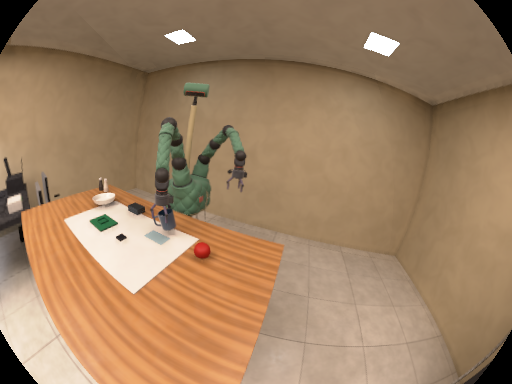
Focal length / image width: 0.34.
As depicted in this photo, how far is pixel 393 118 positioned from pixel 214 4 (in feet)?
9.866

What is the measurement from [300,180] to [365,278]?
1846 mm

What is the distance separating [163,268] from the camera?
2.090 feet

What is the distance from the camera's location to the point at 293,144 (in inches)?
104.89

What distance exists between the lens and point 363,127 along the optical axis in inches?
90.05

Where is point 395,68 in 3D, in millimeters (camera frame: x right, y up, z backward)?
(1935, 1713, -1435)

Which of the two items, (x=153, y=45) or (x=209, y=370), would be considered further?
(x=153, y=45)

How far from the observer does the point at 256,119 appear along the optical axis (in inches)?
107.18

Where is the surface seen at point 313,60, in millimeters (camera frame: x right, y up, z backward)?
(910, 2082, -2122)

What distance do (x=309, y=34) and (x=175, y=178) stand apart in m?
2.239

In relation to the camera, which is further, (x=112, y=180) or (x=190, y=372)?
(x=112, y=180)

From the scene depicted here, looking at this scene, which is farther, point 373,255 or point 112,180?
point 112,180

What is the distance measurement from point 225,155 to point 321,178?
1677mm

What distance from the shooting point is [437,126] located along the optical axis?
1.679 metres

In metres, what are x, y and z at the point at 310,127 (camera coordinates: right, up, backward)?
(0.854, 1.011, -2.529)

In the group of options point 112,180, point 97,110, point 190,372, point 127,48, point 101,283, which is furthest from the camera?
point 112,180

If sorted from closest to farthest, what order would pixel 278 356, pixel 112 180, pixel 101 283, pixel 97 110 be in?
pixel 101 283
pixel 278 356
pixel 97 110
pixel 112 180

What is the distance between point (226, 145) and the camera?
2961 mm

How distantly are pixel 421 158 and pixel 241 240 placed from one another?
3.287 m

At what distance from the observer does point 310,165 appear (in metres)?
2.668

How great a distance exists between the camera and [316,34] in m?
1.423

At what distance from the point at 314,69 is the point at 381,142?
161.1 cm

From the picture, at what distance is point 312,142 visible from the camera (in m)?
2.577
